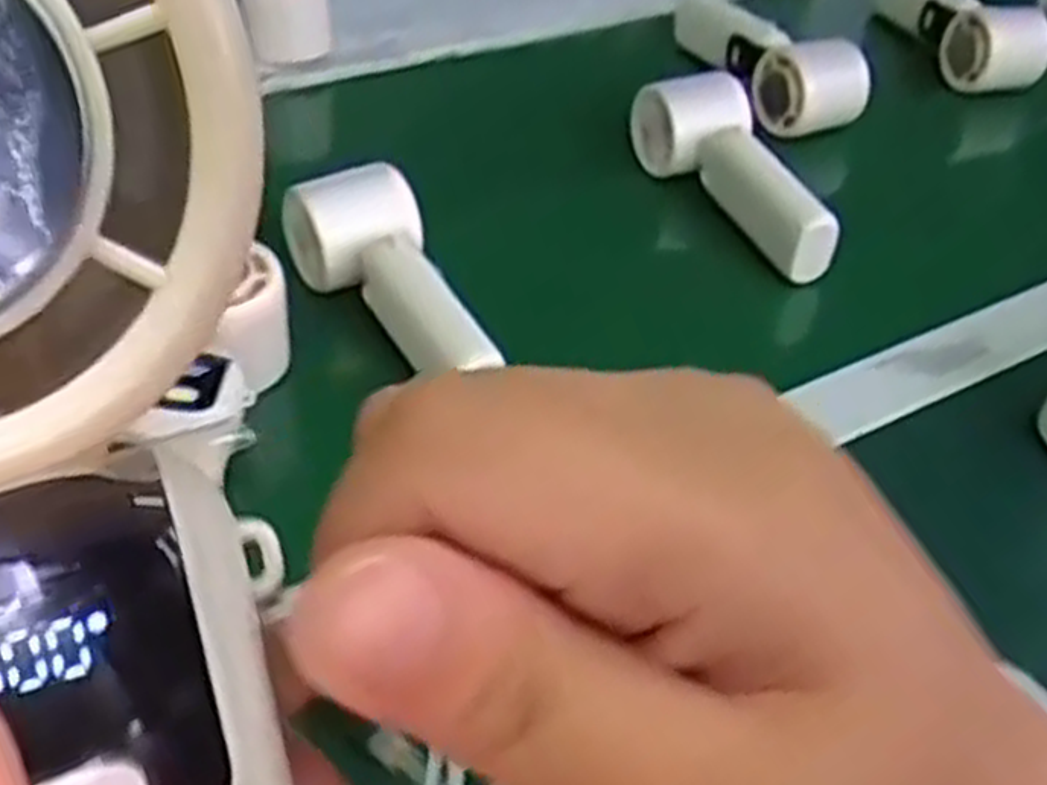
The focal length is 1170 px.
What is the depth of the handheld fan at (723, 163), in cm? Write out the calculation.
Endpoints: (660, 81), (805, 284)
True size ≈ 14.6 cm
Size in pixels = √((805 - 660)² + (284 - 81)²) = 249 px
Depth = focal length · true size / size in pixels = 1170 · 14.6 / 249 = 68.6 cm
